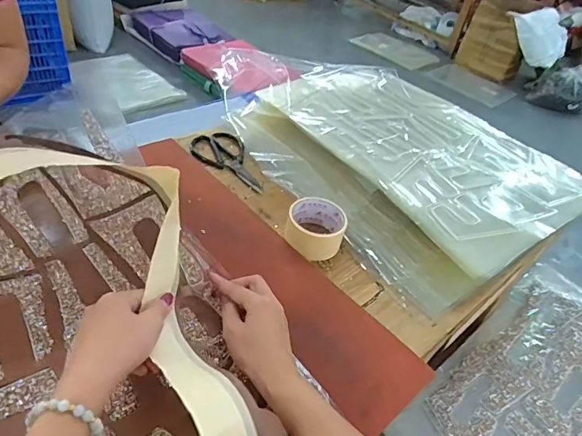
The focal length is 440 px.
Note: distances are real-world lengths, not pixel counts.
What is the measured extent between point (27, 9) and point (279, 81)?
55.52 inches

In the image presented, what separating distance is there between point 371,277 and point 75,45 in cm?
239.7

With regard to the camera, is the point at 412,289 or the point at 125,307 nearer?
the point at 125,307

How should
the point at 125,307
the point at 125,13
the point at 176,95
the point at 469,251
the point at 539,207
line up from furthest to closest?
1. the point at 125,13
2. the point at 176,95
3. the point at 539,207
4. the point at 469,251
5. the point at 125,307

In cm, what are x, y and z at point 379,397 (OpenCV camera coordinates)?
(10.0, 20.4, 50.2)

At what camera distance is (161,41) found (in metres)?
2.453

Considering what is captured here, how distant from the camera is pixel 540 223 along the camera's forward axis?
26.94 inches

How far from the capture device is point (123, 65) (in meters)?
2.451

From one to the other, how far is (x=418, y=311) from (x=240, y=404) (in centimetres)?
31.8

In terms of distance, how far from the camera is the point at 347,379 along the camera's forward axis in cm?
50.7

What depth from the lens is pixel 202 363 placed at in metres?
0.421

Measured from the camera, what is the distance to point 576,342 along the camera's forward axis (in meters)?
0.785

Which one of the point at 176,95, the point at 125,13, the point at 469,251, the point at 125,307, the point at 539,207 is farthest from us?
the point at 125,13

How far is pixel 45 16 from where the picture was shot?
1808mm

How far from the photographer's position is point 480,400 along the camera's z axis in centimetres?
67.0

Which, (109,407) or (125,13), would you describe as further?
(125,13)

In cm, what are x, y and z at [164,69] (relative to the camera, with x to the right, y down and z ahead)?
(-67.6, -79.7, 240.7)

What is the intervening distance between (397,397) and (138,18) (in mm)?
2578

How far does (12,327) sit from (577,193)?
0.858 m

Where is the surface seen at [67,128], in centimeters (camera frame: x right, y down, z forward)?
(-28.6, -11.4, 57.7)

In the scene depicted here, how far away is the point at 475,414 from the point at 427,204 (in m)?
0.320

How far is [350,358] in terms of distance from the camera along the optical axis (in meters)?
0.525
